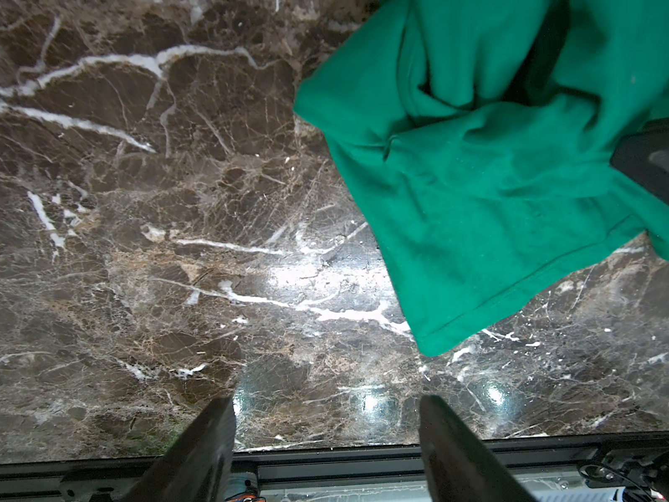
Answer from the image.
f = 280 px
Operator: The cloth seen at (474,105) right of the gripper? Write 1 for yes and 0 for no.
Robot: 1
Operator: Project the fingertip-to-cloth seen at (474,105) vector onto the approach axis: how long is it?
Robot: 113 millimeters.
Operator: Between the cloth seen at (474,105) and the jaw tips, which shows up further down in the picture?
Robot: The jaw tips are further down in the picture.
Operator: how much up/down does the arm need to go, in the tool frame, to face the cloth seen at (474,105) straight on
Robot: About 85 millimeters up.
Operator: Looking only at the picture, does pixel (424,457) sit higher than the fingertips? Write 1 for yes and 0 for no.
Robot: 0.
